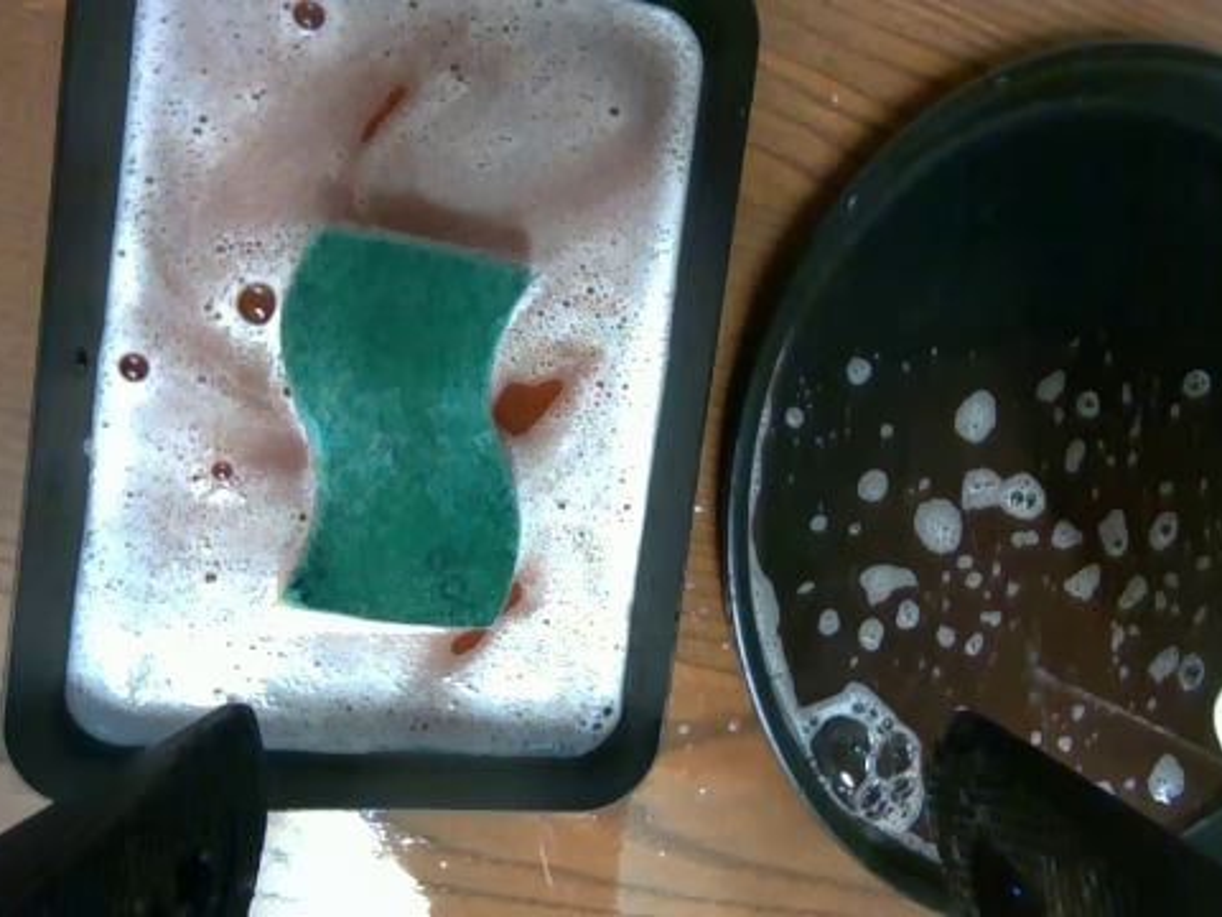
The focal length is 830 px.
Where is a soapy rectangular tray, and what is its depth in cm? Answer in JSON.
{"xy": [64, 760], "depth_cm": 24.3}
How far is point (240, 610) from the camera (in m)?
0.26
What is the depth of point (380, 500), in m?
0.25
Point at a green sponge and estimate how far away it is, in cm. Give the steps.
Pixel: (398, 306)
Opposite edges: (392, 620), (406, 243)
Size in the image = sqrt((406 - 392)^2 + (620 - 243)^2) = 377 px
Real size ≈ 11.3 cm
Distance = focal length * real size / size in the image = 830 * 11.3 / 377 = 24.9 cm
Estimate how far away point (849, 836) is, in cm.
32.1
